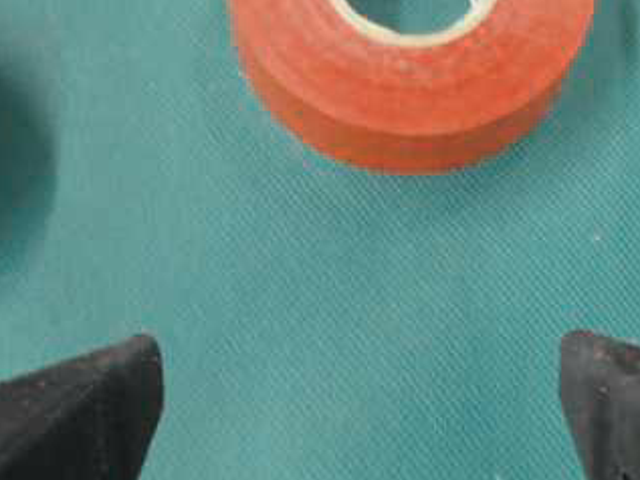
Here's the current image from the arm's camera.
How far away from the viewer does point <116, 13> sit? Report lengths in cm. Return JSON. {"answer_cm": 28.2}
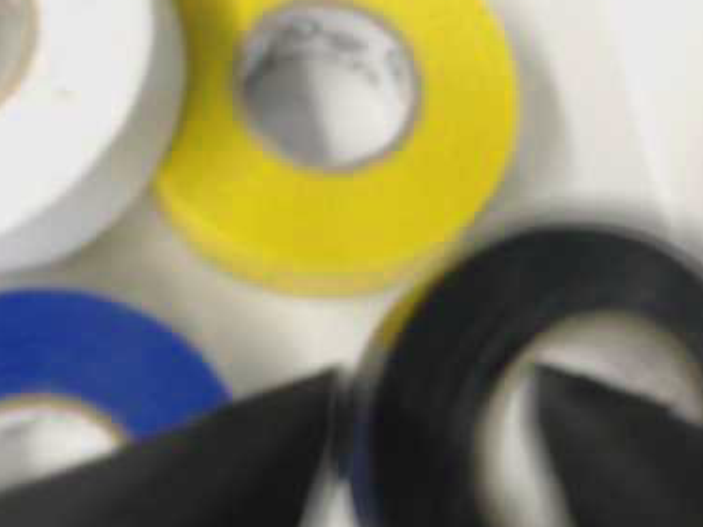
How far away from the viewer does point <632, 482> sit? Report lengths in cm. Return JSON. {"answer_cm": 13.0}
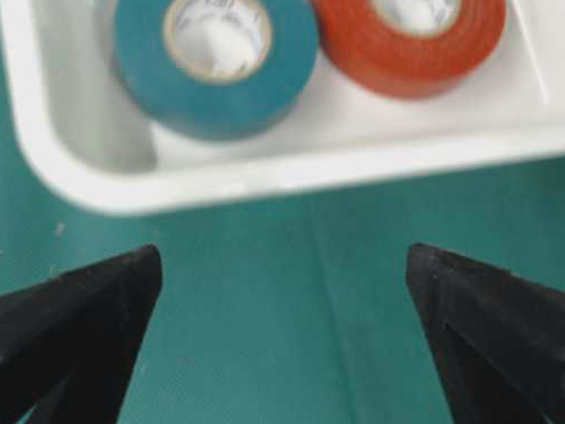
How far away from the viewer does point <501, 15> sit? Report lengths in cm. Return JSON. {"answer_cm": 28.8}
